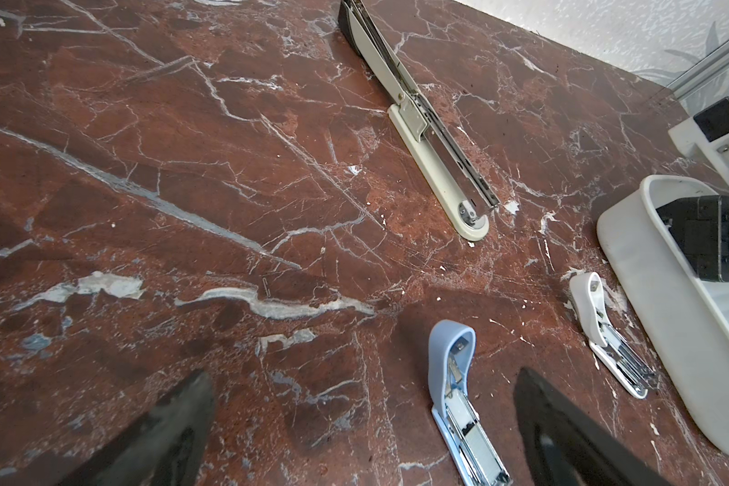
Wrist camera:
Question: i need the depth for the blue stapler at pixel (453, 339)
Report lengths in centimetres.
Answer: 16.6

Question: In the tool frame, where vertically is the long stapler at pixel (417, 121) compared with the gripper's line of pointing (centimetres)?
Answer: 2.7 up

Question: tool tip to the white tray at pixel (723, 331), distance please
Report lengths in centimetres.
Answer: 33.5

Question: how far do I still have to push forward to be even with the long stapler at pixel (417, 121)
Report lengths in centimetres.
Answer: 24.3

Question: Need the left-right offset of the long stapler at pixel (417, 121) wrt the fingertips. Report lengths in centimetres.
Answer: 5.7 to the right

